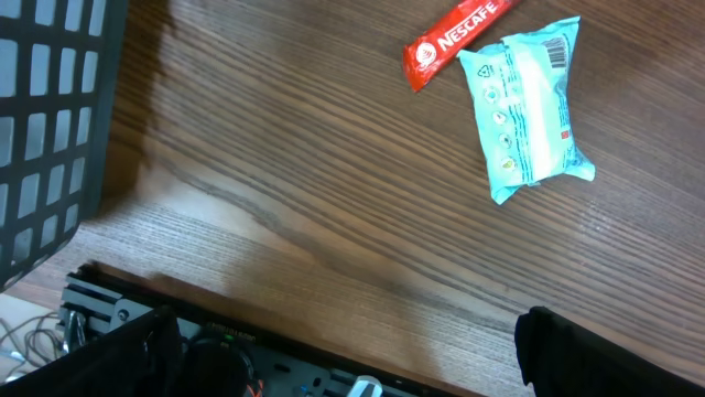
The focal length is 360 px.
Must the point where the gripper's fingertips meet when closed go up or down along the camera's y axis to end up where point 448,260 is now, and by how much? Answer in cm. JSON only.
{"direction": "down", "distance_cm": 2.3}

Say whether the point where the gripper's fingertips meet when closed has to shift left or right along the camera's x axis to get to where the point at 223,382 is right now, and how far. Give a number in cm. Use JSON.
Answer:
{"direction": "left", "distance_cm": 10.0}

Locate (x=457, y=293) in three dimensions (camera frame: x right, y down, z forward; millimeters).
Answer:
(98, 89, 335)

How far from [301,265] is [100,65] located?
215 mm

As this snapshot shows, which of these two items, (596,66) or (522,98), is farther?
(596,66)

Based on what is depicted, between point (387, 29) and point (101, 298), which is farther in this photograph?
point (101, 298)

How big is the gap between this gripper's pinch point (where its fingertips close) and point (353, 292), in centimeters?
24.7

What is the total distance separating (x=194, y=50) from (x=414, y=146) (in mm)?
191

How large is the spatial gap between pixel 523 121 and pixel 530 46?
0.05 meters

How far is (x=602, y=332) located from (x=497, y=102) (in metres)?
0.26

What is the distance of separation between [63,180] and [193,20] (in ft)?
0.48

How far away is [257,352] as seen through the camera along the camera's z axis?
312mm

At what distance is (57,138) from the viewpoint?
0.711ft

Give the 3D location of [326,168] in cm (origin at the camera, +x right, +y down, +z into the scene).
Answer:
(-2.3, -2.6, 30.4)

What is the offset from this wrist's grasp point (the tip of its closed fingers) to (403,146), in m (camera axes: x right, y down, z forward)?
(0.042, -0.077, 0.203)

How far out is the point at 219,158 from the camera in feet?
0.99

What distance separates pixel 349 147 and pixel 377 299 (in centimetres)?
14.5

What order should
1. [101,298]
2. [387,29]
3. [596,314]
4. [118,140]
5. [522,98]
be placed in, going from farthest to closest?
[596,314] > [101,298] > [118,140] > [387,29] > [522,98]

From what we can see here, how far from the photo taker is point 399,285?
1.093 feet

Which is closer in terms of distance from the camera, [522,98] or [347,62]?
[522,98]

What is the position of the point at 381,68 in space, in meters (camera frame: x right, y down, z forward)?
(0.022, -0.102, 0.282)

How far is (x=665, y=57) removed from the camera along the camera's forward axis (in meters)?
0.28

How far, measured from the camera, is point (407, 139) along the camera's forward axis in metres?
0.30

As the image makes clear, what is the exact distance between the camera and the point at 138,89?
287mm

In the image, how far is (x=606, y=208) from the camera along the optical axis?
31.2cm

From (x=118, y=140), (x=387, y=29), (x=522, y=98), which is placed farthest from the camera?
(x=118, y=140)

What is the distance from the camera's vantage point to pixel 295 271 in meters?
0.33
